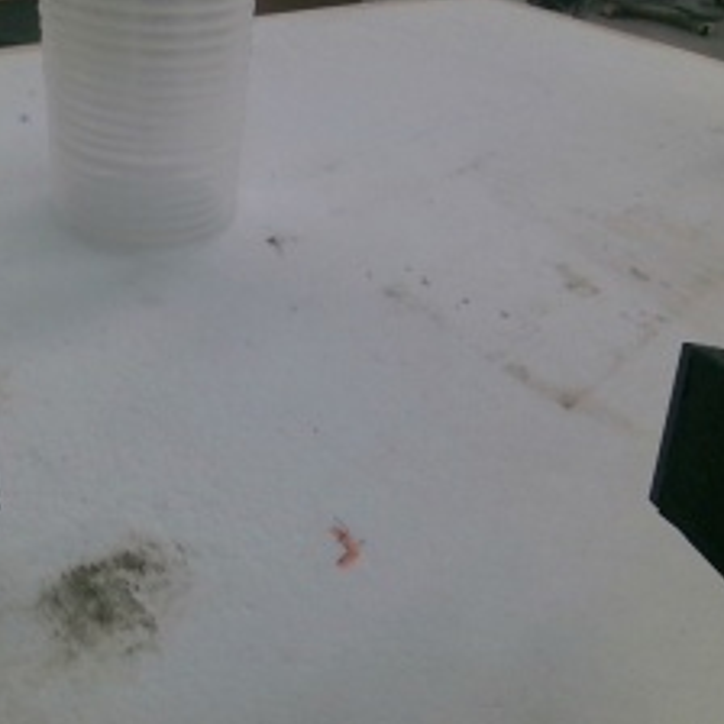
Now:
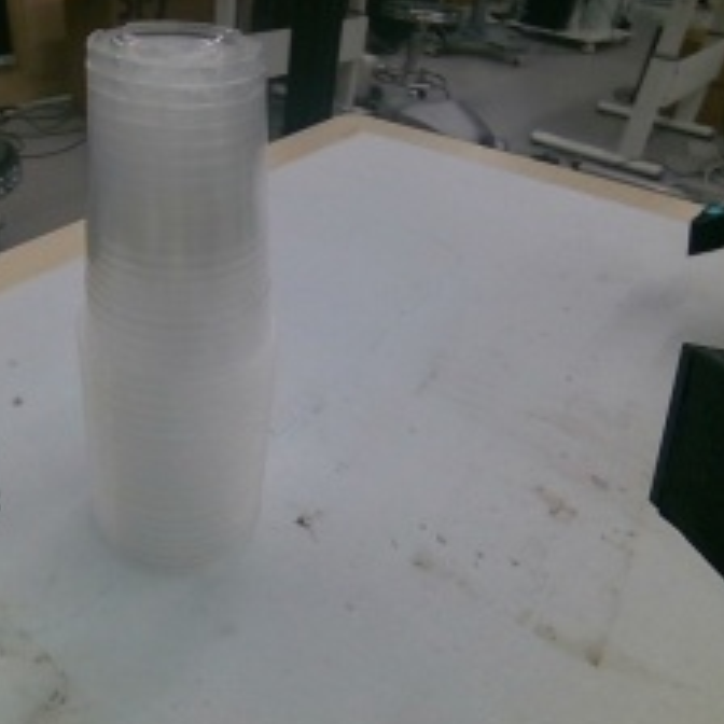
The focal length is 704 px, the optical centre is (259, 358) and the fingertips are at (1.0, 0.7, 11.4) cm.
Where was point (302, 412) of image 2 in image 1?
[311, 167]
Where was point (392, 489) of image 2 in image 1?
[386, 237]
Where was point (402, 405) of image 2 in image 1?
[428, 182]
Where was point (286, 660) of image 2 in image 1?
[204, 331]
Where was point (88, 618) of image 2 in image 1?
[13, 267]
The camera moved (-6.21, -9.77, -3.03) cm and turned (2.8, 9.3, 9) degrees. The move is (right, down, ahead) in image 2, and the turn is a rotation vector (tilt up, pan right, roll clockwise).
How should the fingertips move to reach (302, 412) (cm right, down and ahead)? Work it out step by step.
Match in image 1: (311, 167)
Lens distortion: small
Without the rotation = (311, 167) rotated by (-2.8, -9.3, -9) degrees = (169, 206)
Shift in y = 206 - 412 = -206 px
Pixels from centre = 206 - 358 = -152 px
Depth = (focal length * move down - pixels from centre * move ahead) / shift = (704 * (-9.77) - (-152) * (-3.03)) / (-206) = (-6878.08 - 460.56) / (-206) = -7338.64 / (-206) = 35.6 cm
Right of the camera = (x - centre x) * depth / focal length = (302 - 259) * 35.6 / 704 = 2.2 cm
Down from the camera = (y - centre y) * depth / focal length = (412 - 358) * 35.6 / 704 = 2.7 cm
From the fingertips = (right, down, depth) - fingertips = (2.2, 2.7, 35.6) - (1.0, 0.7, 11.4) = (1.2, 2.0, 24.2) cm
Is that point where the fingertips would close? no
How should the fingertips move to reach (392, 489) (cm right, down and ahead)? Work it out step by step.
Match in image 1: (386, 237)
Lens distortion: small
Without the rotation = (386, 237) rotated by (-2.8, -9.3, -9) degrees = (253, 264)
Shift in y = 264 - 489 = -225 px
Pixels from centre = 264 - 358 = -94 px
Depth = (focal length * move down - pixels from centre * move ahead) / shift = (704 * (-9.77) - (-94) * (-3.03)) / (-225) = (-6878.08 - 284.82) / (-225) = -7162.9 / (-225) = 31.8 cm
Right of the camera = (x - centre x) * depth / focal length = (392 - 259) * 31.8 / 704 = 6.0 cm
Down from the camera = (y - centre y) * depth / focal length = (489 - 358) * 31.8 / 704 = 5.9 cm
From the fingertips = (right, down, depth) - fingertips = (6.0, 5.9, 31.8) - (1.0, 0.7, 11.4) = (5.0, 5.2, 20.4) cm
Is that point where the fingertips would close? no
